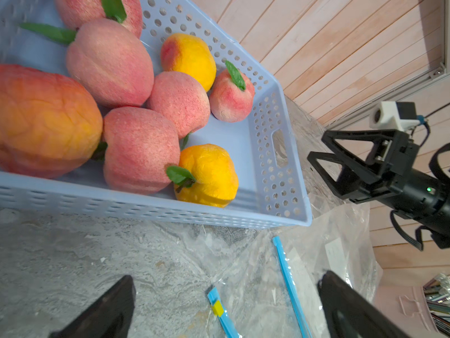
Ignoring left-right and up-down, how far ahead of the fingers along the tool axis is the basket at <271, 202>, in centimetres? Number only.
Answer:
16.7
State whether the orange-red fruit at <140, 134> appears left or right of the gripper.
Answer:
left
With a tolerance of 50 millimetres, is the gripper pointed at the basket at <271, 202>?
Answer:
No
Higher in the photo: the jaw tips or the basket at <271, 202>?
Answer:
The basket at <271, 202>
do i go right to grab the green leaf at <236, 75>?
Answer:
Yes
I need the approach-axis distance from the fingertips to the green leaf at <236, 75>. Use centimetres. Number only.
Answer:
22.8
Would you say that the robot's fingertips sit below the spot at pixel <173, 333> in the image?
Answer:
No
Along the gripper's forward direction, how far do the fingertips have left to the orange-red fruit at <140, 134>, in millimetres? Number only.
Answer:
84
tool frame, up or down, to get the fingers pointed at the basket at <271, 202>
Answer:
down
